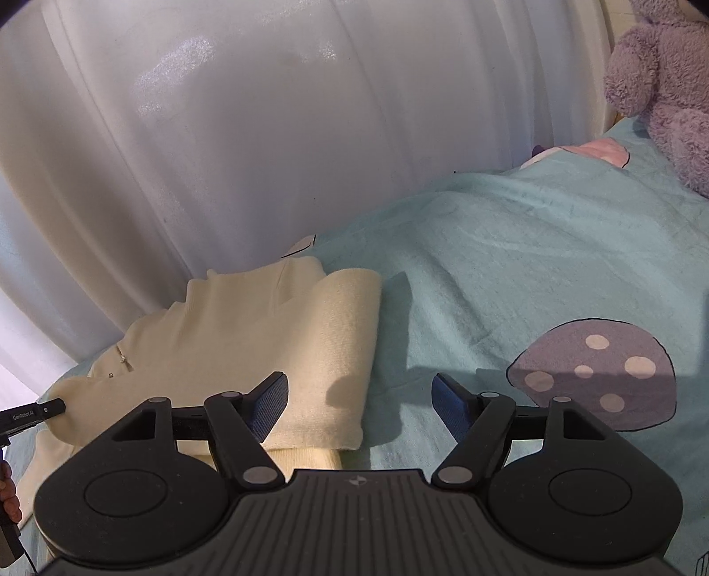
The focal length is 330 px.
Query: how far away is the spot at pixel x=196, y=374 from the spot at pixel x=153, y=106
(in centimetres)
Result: I get 30.4 cm.
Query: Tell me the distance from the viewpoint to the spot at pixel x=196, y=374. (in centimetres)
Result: Roughly 26.9 cm.
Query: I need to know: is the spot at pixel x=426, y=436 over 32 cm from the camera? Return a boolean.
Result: false
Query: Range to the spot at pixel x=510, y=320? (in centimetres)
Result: 18.0 cm, roughly.
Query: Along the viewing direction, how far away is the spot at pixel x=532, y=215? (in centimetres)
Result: 22.8 cm, roughly.
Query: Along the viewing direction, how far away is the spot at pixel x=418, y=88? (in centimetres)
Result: About 33.6 cm.
